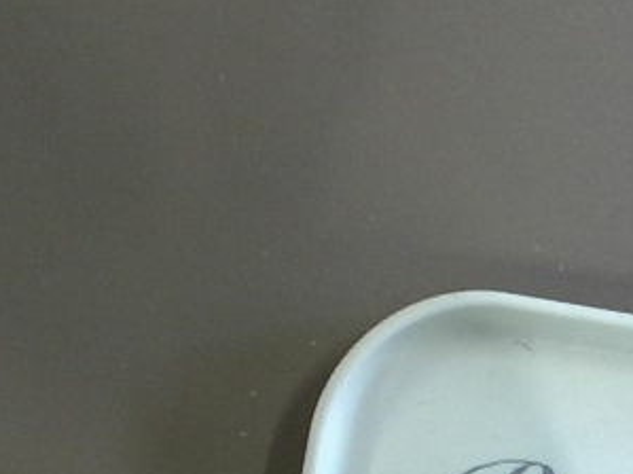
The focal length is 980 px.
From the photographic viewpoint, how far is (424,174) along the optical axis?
211 millimetres

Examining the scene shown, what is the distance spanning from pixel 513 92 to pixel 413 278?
4.6cm

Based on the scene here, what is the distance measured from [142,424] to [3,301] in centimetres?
3.8

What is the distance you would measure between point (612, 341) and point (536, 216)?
0.031 meters

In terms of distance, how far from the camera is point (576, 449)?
21.3 centimetres

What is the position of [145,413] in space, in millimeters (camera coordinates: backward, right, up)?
(-207, -36, -37)

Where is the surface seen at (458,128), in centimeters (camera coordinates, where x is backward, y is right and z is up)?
(-21.1, 3.0, 2.3)

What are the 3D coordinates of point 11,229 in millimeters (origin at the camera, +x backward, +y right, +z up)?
(-204, -63, 2)

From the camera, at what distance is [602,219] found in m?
0.214

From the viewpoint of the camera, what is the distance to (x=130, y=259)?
206 millimetres

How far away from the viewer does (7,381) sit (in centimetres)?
20.4

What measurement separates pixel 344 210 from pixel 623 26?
73 millimetres

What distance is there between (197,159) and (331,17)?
0.041 metres

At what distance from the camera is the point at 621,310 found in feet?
0.707

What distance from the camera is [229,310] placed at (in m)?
0.208

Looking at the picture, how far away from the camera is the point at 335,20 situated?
0.683ft

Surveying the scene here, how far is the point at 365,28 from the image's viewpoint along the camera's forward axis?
209mm
